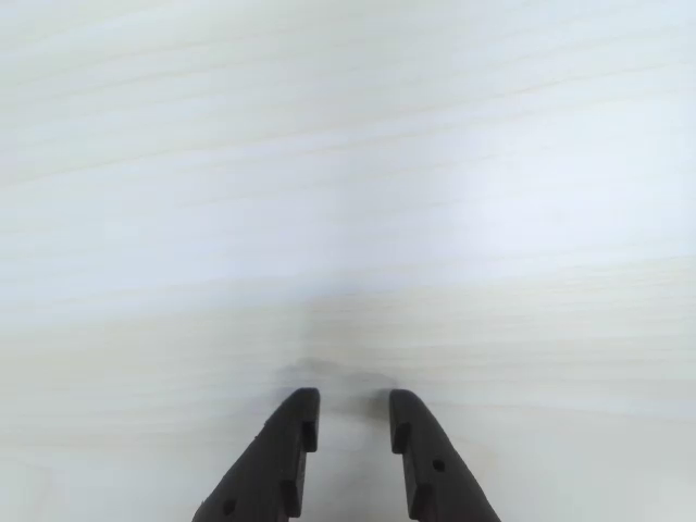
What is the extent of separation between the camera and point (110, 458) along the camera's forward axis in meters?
0.146

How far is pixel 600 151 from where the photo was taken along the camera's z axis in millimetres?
118

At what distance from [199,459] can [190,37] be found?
154 millimetres

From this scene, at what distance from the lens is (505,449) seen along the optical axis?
0.123 m

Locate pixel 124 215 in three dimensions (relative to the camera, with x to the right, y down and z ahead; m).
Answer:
(-0.073, -0.026, 0.143)

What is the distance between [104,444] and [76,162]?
109 millimetres

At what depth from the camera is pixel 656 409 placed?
0.115 metres

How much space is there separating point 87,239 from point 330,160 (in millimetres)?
97

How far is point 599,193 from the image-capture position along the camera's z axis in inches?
4.65

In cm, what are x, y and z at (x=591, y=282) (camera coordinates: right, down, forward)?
(8.7, -0.1, 12.0)

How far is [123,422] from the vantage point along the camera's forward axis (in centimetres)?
14.5

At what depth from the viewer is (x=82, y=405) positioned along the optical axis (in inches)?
5.81

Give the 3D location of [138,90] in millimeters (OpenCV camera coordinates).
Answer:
(-66, -72, 141)

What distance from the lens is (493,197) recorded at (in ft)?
0.403

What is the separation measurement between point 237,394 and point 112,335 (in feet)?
0.177

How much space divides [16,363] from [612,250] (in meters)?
0.220

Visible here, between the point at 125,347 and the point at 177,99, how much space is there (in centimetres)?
9.4

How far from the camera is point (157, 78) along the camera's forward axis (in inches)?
5.48
